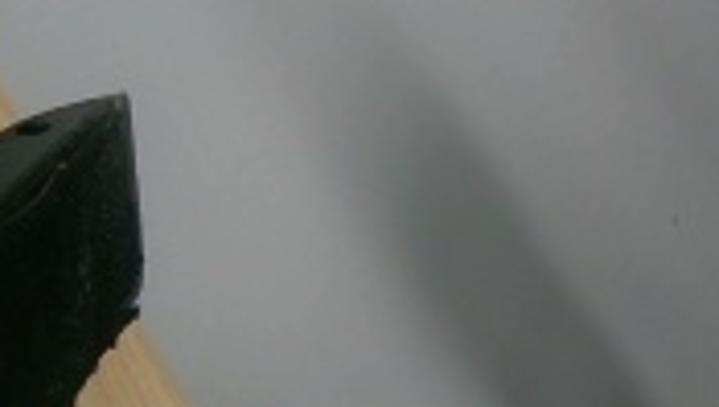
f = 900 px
* **the spot at pixel (355, 22) z-depth:** 18.3 cm.
* **depth of the spot at pixel (593, 125):** 17.4 cm.
* **dist the spot at pixel (191, 298) to the spot at pixel (355, 22):** 6.5 cm.
* **the spot at pixel (269, 51) ↔ the spot at pixel (593, 125) distance:** 6.8 cm.
* **the spot at pixel (269, 51) observed depth:** 18.6 cm.
* **the spot at pixel (503, 277) → the spot at pixel (256, 261) length:** 4.9 cm.
* **the spot at pixel (191, 298) depth from viewpoint:** 18.6 cm.
